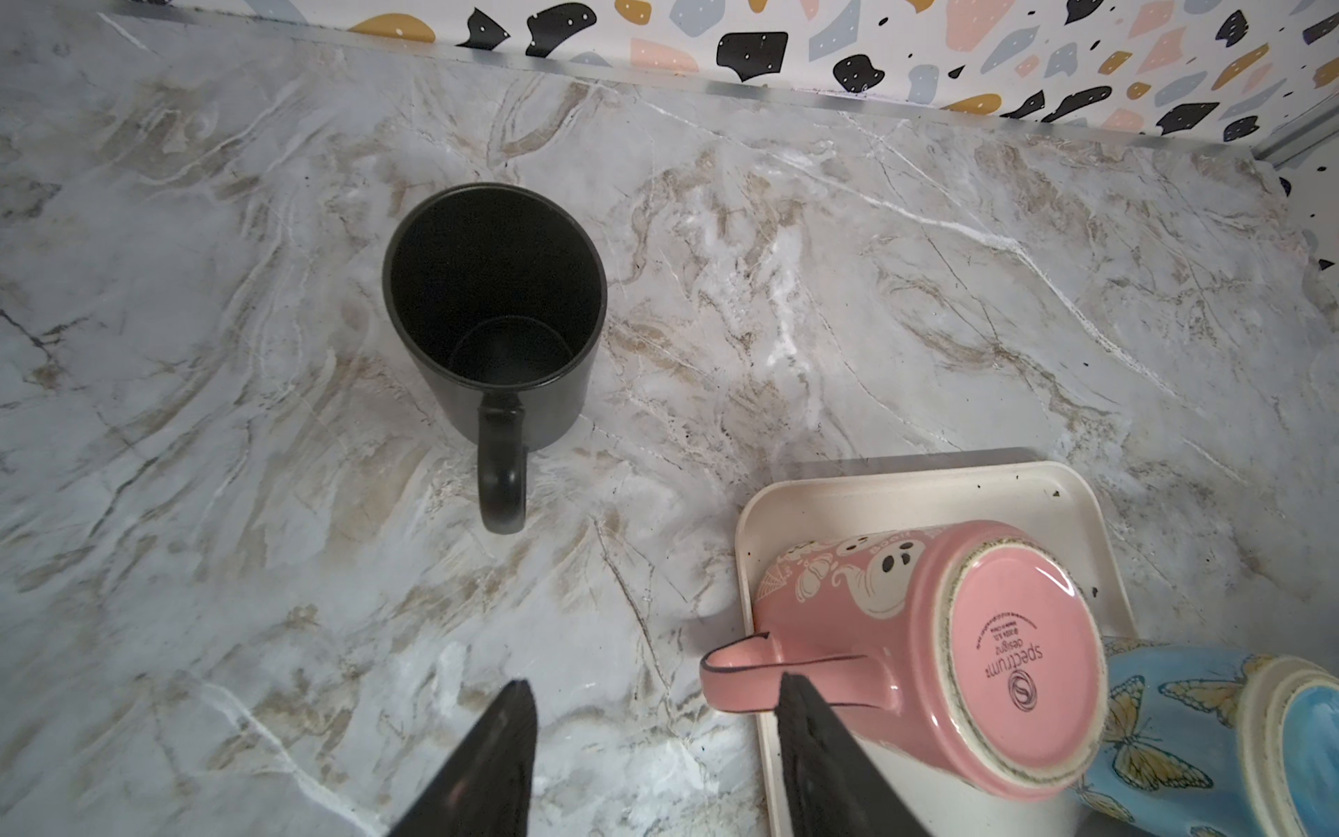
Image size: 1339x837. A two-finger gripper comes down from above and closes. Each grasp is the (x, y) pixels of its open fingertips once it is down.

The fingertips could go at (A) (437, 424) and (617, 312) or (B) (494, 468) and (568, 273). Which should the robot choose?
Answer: A

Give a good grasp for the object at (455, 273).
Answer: [[417, 403], [618, 324]]

